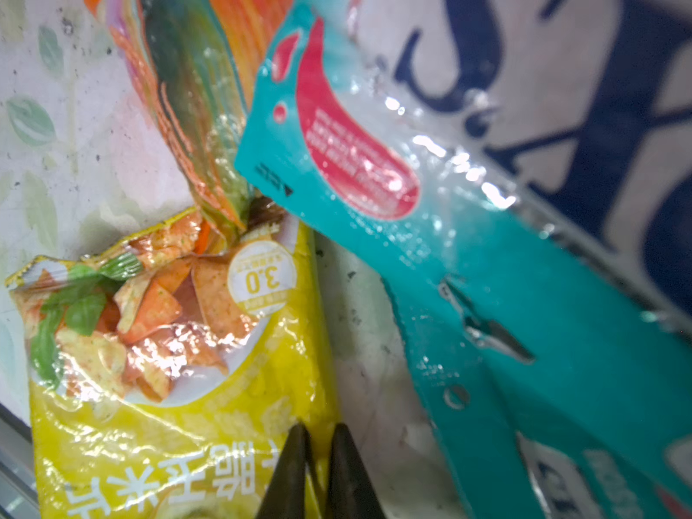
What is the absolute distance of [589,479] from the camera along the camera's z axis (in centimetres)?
6.3

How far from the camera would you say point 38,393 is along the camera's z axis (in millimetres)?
91

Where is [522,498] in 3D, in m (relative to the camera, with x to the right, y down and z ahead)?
(0.043, 0.055, 0.073)

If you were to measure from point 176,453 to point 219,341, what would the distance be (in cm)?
3.9

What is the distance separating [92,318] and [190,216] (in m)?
0.046

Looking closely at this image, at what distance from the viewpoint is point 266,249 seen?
0.280 feet

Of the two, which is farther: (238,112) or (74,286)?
(74,286)

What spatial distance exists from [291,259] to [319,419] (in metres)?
0.046

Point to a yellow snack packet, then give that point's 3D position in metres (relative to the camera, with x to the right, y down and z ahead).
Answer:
(180, 405), at (-0.054, 0.045, 0.088)

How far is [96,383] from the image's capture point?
0.290 ft

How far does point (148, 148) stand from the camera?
4.41 inches

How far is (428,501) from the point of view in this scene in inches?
3.75

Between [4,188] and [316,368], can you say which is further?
[4,188]

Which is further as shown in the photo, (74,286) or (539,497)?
(74,286)

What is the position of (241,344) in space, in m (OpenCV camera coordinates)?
(-0.033, 0.025, 0.087)

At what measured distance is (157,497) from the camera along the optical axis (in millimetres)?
88

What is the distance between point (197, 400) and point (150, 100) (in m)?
0.083

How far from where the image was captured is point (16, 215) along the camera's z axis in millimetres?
133
